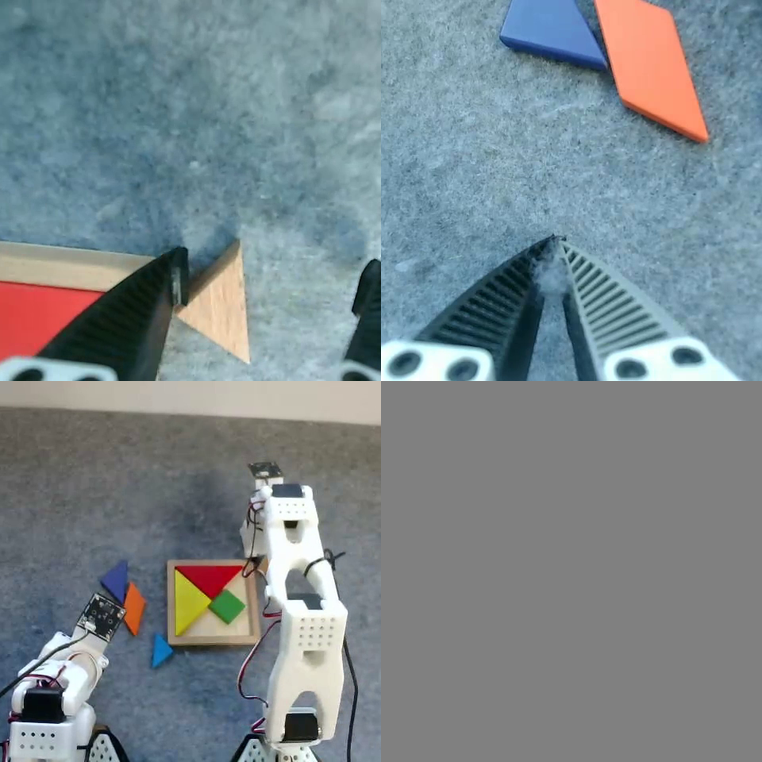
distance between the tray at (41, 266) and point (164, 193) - 0.04 m
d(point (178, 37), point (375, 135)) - 0.06 m
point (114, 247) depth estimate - 0.12 m
